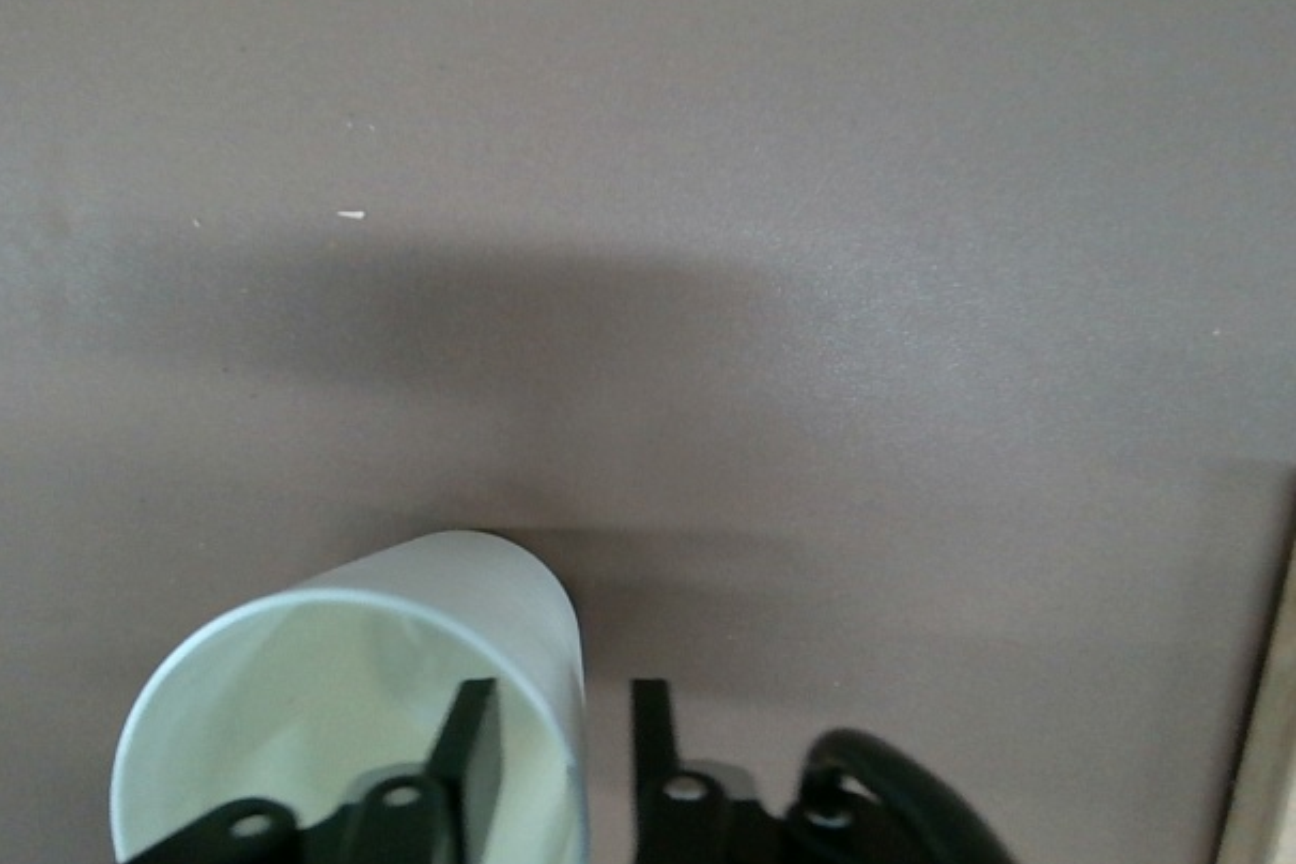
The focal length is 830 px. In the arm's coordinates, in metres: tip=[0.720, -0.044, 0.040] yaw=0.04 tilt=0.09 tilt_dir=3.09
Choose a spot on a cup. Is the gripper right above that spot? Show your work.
Cup: pixel (319, 685)
Where the gripper would land: (562, 721)
Gap right in the image ≈ -0.059 m
Gap up in the image ≈ -0.003 m
Image right, in the arm's axes = (cos(yaw), sin(yaw)) = (cos(0.04), sin(0.04)) = (0.999, 0.040)
Image up, in the arm's axes = (-sin(yaw), cos(yaw)) = (-0.040, 0.999)
Move = gap right * image right + gap up * image up = -0.059 * (0.999, 0.040) + (-0.003) * (-0.040, 0.999) = (-0.059, -0.005) m
New position = tip + move = (0.720, -0.044) + (-0.059, -0.005) = (0.661, -0.049) m
Length of the move = sqrt((-0.059)^2 + (-0.005)^2) = 0.059 m
Lined up (within 0.02 m)? 0.059 >= 0.02, so no
